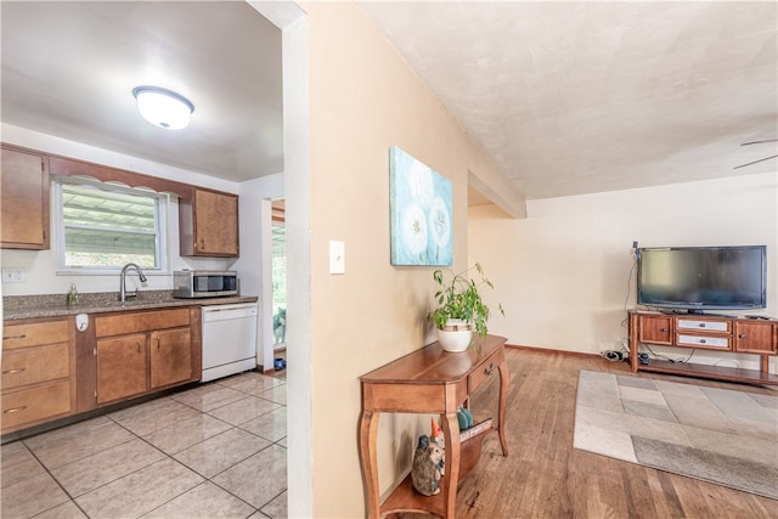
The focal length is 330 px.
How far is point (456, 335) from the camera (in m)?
1.84
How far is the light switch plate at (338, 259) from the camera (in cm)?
131.3
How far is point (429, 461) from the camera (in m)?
1.65
